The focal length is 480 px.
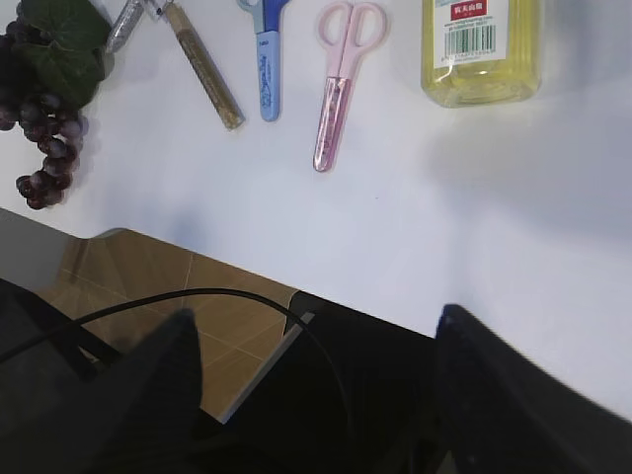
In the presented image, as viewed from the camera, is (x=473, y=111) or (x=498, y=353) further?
(x=473, y=111)

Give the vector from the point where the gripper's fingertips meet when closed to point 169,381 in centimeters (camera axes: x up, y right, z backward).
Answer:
(-0.7, -2.8, 2.5)

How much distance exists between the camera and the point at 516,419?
0.08m

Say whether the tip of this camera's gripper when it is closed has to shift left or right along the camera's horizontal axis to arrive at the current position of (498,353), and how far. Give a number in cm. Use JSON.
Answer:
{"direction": "right", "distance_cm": 3.5}

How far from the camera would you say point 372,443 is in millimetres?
566

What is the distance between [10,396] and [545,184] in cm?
54.6

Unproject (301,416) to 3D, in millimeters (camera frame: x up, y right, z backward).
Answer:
(-241, -20, -594)

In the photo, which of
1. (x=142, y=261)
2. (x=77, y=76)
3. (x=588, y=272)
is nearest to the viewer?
(x=588, y=272)

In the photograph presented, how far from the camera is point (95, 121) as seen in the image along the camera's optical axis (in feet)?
1.56

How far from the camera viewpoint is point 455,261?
0.32m

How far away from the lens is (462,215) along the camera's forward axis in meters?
0.31

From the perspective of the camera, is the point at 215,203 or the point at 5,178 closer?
the point at 215,203

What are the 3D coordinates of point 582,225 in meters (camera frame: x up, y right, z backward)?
(-0.004, 0.153, -0.283)

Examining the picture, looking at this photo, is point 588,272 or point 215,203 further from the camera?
point 215,203

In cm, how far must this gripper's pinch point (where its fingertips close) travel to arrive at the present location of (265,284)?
112.1

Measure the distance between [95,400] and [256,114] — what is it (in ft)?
1.09

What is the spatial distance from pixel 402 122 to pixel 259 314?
3.177 ft

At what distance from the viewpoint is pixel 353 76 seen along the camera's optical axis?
351 mm

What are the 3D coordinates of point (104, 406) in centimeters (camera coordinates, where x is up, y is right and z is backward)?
(-2.9, -3.3, -7.7)

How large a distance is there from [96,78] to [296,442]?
43.8 centimetres

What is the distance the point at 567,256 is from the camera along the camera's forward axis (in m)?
0.29

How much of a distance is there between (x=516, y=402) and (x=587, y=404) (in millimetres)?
11

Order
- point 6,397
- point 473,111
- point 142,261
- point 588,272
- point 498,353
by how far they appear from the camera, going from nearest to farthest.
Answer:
1. point 498,353
2. point 588,272
3. point 473,111
4. point 6,397
5. point 142,261

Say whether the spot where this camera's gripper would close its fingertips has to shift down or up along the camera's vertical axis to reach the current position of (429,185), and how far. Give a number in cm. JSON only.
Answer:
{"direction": "up", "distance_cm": 4.8}

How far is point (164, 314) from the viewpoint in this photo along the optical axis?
141.2cm

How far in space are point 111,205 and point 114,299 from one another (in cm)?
114.2

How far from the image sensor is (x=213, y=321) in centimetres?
129.4
